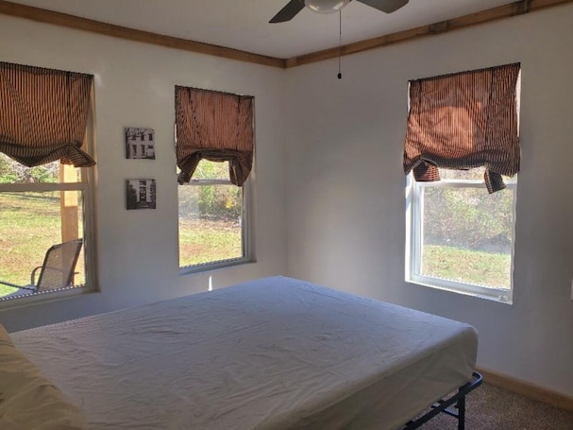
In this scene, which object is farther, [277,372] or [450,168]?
[450,168]

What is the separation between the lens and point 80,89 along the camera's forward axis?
312 cm

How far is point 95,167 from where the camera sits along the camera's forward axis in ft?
10.6

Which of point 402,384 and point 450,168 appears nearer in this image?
point 402,384

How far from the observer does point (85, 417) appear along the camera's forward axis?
4.89 ft

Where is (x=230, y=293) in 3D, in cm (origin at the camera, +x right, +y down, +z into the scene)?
(-36, 50, 294)

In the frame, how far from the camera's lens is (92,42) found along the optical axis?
3.15 meters

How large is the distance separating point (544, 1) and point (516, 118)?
691 millimetres

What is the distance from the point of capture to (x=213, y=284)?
394 cm

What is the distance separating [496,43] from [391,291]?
1.93m

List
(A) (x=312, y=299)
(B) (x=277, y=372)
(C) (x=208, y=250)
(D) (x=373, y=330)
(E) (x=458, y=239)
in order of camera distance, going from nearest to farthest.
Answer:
(B) (x=277, y=372), (D) (x=373, y=330), (A) (x=312, y=299), (E) (x=458, y=239), (C) (x=208, y=250)

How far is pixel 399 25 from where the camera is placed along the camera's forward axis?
3.31m

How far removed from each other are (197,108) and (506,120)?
2301 mm

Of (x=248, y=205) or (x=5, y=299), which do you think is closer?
(x=5, y=299)

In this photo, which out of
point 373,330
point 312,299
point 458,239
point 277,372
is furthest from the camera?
point 458,239

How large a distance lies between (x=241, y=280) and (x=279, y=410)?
262 cm

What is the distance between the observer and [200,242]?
393 centimetres

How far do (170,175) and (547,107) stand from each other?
2655 millimetres

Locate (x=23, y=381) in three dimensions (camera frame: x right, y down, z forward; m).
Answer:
(-0.84, 0.53, 1.45)

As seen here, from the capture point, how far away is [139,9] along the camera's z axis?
2.94 meters

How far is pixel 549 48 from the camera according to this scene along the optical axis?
2.77 metres

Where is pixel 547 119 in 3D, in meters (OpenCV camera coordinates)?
(1.59, -0.58, 2.81)

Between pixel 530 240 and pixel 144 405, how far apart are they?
249 cm
